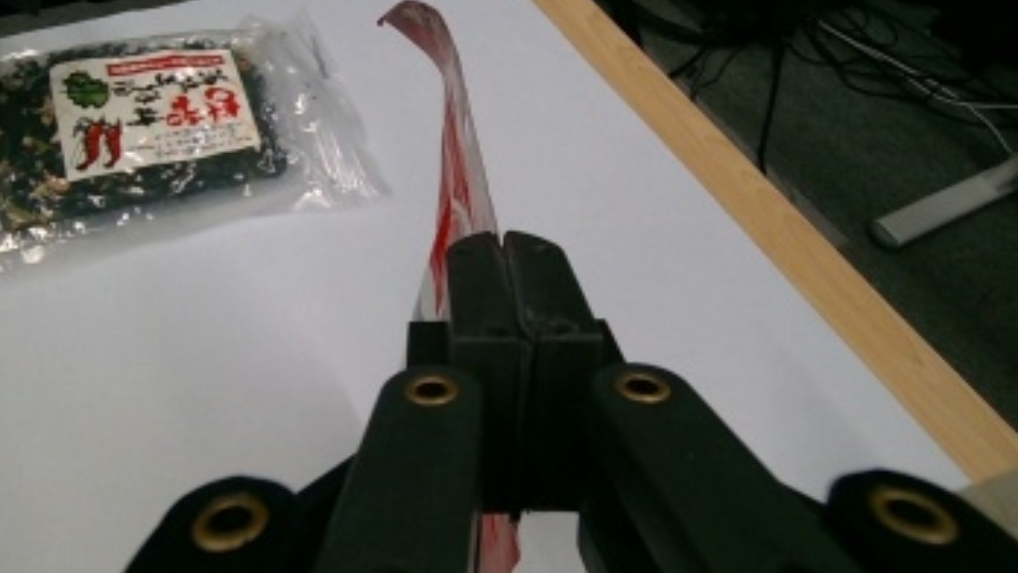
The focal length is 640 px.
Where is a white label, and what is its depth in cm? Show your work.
Location: (153, 106)
Edges: (56, 123), (240, 91)
Apparent size = sqrt((240 - 56)**2 + (123 - 91)**2) = 187 px
True size ~ 11.8 cm
Distance = focal length * true size / apparent size = 640 * 11.8 / 187 = 40.4 cm
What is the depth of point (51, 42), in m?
0.478
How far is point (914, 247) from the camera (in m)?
1.362
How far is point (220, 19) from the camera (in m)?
0.519
